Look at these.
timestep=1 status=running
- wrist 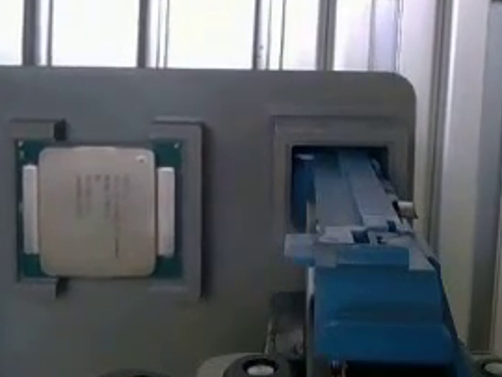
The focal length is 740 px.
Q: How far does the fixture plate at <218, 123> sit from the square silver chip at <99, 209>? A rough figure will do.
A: 5 centimetres
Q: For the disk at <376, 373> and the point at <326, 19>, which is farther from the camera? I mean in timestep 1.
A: The point at <326, 19>
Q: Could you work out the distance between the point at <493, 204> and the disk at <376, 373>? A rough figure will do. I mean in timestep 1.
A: 16 centimetres
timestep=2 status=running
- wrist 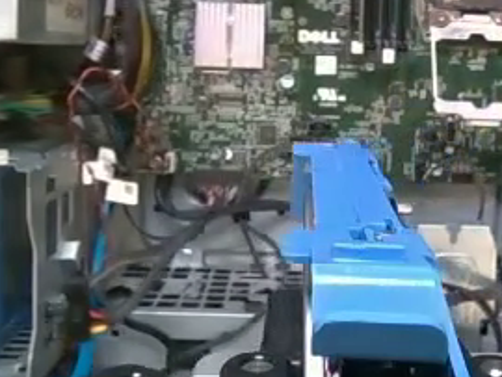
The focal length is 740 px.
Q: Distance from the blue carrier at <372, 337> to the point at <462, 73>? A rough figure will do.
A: 39 centimetres
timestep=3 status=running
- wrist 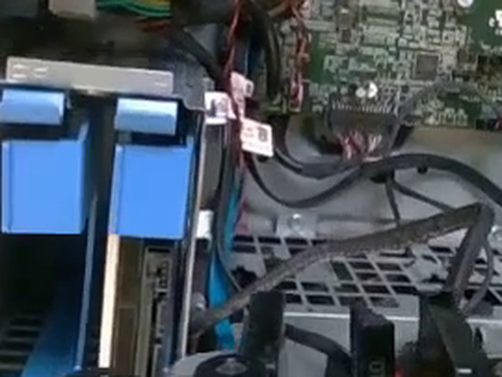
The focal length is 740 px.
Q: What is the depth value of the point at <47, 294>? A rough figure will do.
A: 34 centimetres
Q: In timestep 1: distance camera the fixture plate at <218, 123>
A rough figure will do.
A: 25 centimetres
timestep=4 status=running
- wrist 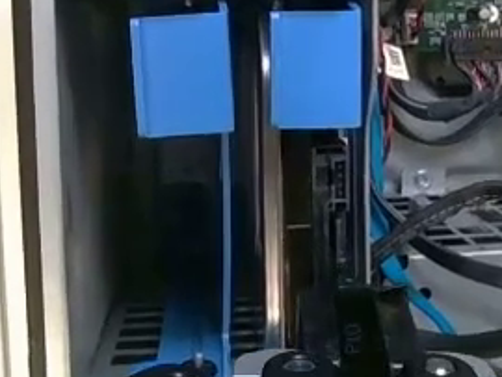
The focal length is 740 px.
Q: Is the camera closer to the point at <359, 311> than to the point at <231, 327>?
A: Yes
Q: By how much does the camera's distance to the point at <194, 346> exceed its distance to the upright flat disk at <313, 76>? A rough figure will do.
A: 6 centimetres
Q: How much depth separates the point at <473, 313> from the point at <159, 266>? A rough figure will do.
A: 7 centimetres
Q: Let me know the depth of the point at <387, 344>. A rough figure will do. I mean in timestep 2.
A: 11 centimetres
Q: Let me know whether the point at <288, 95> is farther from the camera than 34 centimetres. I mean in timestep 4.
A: No
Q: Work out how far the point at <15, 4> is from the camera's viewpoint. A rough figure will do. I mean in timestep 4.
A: 14 centimetres
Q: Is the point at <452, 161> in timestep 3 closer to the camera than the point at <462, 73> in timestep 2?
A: Yes
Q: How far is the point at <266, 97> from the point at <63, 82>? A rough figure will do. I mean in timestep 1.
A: 7 centimetres
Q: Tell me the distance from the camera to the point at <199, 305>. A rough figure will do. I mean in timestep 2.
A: 44 centimetres
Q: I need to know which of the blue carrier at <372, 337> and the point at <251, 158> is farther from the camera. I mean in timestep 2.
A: The point at <251, 158>
